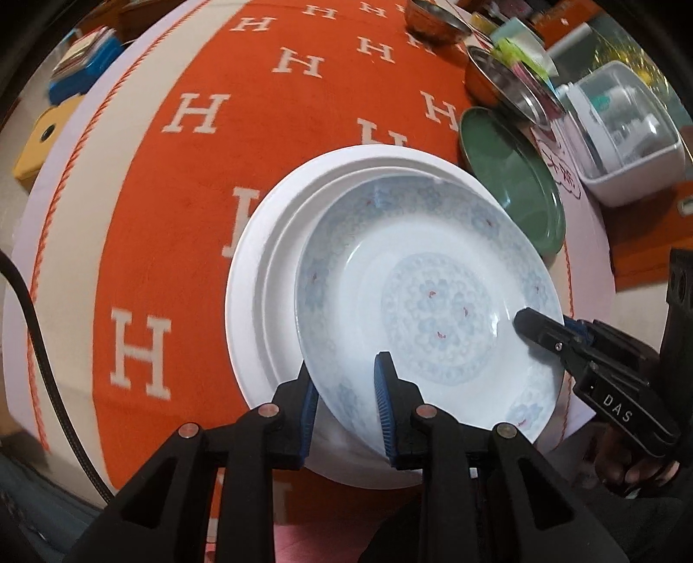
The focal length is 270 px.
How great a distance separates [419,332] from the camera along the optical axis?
0.14m

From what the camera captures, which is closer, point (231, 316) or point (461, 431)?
point (461, 431)

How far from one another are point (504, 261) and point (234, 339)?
0.583 feet

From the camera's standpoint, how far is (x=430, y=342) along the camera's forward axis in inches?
5.59

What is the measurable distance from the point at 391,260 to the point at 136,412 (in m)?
0.18

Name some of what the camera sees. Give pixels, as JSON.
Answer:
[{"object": "clear lidded box", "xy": [623, 130]}]

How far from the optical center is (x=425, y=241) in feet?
0.51

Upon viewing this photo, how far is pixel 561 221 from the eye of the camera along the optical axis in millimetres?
229

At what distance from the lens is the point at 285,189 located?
5.26 inches

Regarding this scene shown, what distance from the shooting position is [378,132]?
18.4cm

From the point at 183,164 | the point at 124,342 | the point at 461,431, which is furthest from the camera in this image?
the point at 183,164

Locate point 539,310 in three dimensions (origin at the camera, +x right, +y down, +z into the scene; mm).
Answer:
(139, 12, 154)

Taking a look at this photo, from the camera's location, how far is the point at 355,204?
0.14 m

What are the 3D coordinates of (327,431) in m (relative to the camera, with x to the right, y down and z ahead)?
(-0.009, 0.071, 0.125)

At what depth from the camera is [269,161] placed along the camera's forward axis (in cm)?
15.4

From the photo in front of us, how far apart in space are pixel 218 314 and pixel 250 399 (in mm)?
49

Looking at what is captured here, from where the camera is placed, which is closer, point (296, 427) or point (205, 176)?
point (296, 427)

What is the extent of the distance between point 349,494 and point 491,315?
15.3 centimetres
